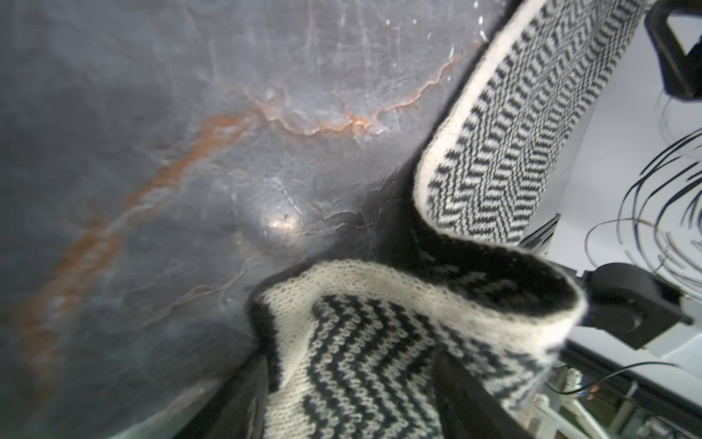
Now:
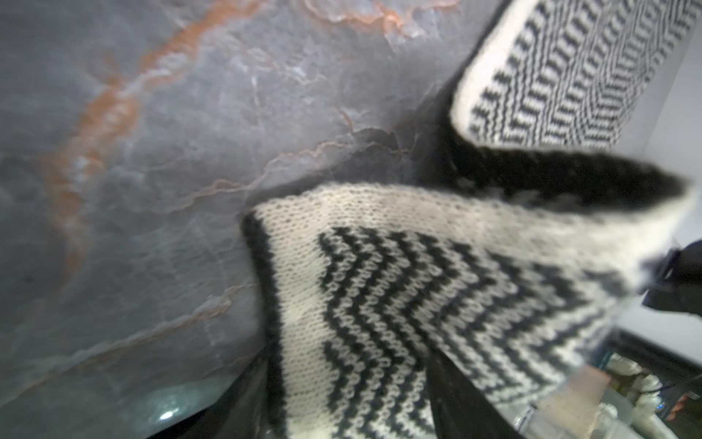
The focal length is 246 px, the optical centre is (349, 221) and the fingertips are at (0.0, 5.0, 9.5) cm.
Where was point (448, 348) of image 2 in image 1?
[412, 406]
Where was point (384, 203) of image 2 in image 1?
[364, 275]
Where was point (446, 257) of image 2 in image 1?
[411, 323]
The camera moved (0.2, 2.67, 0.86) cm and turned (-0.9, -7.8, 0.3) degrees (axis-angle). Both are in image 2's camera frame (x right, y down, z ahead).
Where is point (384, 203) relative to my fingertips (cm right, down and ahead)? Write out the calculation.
Match in image 1: (364, 275)
Lens distortion: small
Corrected for the turn = (364, 275) rotated by (0.9, 7.8, -0.3) degrees = (398, 272)
Parallax in y = 272 - 203 = 69 px
Pixels from centre = 272 - 221 = 51 px
Depth = (focal length * move down - pixels from centre * move ahead) / parallax = (246 * 2.67 - 51 * 0.86) / 69 = (656.82 - 43.86) / 69 = 612.96 / 69 = 8.9 cm
Right of the camera = (x - centre x) * depth / focal length = (384 - 349) * 8.9 / 246 = 1.3 cm
Down from the camera = (y - centre y) * depth / focal length = (203 - 221) * 8.9 / 246 = -0.7 cm
Offset = (right, down, depth) - fingertips = (1.3, -0.7, 8.9) - (0.0, 5.0, 9.5) = (1.3, -5.7, -0.6) cm
Between the fingers? no
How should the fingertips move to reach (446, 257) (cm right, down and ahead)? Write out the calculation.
Match in image 1: (411, 323)
Lens distortion: small, but non-square pixels can throw off triangulation
Estimated depth ~ 7.7 cm
Right of the camera = (x - centre x) * depth / focal length = (446 - 349) * 7.7 / 246 = 3.0 cm
Down from the camera = (y - centre y) * depth / focal length = (257 - 221) * 7.7 / 246 = 1.1 cm
Offset = (right, down, depth) - fingertips = (3.0, 1.1, 7.7) - (0.0, 5.0, 9.5) = (3.0, -3.9, -1.8) cm
Between the fingers? no
